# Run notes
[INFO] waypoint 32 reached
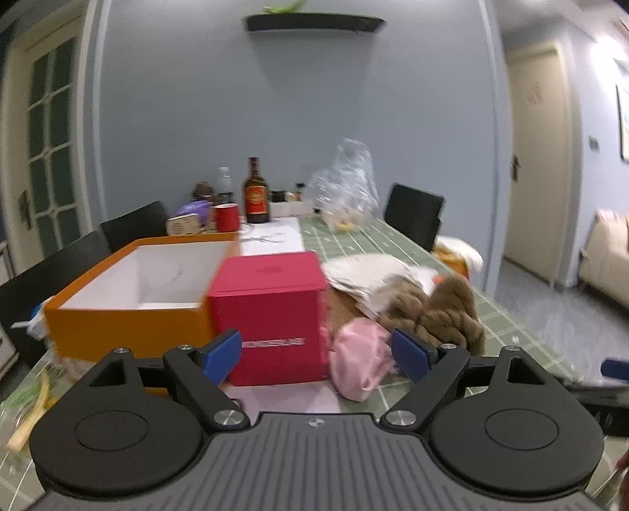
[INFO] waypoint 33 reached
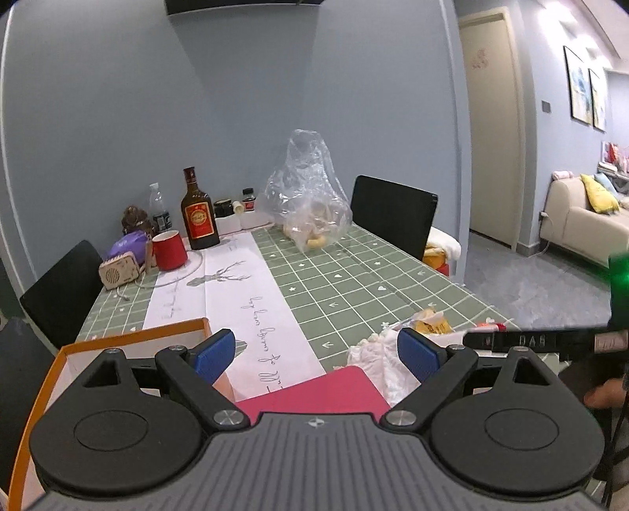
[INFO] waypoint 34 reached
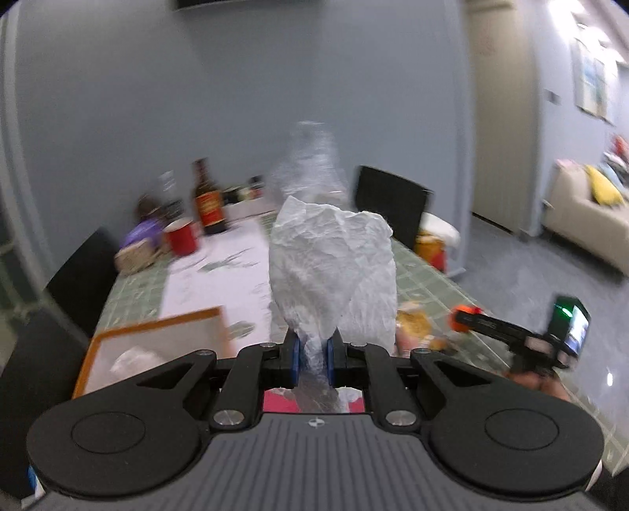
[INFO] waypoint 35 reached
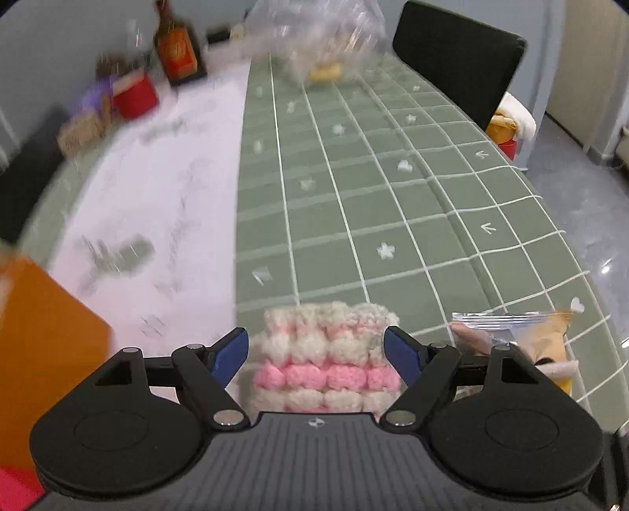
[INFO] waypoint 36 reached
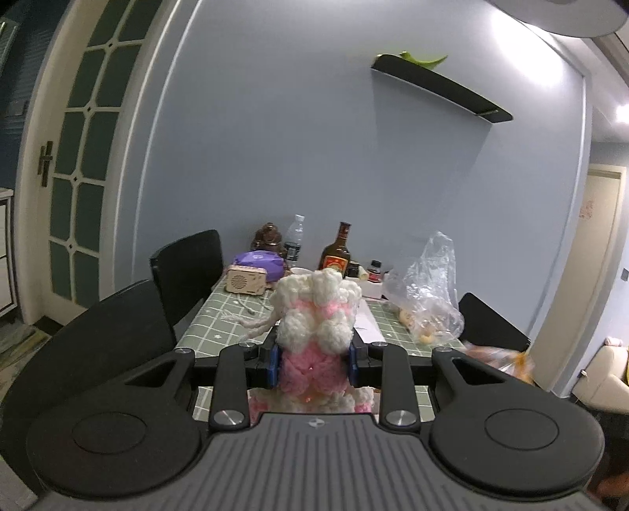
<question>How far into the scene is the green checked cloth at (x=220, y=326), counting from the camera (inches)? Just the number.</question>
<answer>24.7</answer>
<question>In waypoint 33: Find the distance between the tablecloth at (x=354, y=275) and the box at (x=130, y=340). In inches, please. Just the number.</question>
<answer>17.4</answer>
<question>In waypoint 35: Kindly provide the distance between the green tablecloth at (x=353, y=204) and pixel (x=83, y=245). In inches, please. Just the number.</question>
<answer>13.1</answer>
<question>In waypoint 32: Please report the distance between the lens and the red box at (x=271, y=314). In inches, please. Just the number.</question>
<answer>11.0</answer>
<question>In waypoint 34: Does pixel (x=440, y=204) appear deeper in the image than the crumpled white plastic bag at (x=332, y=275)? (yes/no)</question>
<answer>Yes.</answer>
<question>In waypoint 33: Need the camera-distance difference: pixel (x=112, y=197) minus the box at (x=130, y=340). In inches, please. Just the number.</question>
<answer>21.5</answer>
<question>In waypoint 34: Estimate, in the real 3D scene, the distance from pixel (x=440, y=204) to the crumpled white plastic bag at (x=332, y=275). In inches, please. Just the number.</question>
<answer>58.8</answer>
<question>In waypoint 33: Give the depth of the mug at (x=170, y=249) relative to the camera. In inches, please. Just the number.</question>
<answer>28.2</answer>
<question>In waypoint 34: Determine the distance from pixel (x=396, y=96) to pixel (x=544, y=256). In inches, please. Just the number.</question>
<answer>70.0</answer>
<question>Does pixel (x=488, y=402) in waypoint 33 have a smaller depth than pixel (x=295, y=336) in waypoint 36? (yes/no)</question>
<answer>Yes.</answer>
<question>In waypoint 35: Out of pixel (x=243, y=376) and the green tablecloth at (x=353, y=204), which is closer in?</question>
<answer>pixel (x=243, y=376)</answer>
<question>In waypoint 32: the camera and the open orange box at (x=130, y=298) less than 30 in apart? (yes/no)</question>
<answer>Yes.</answer>
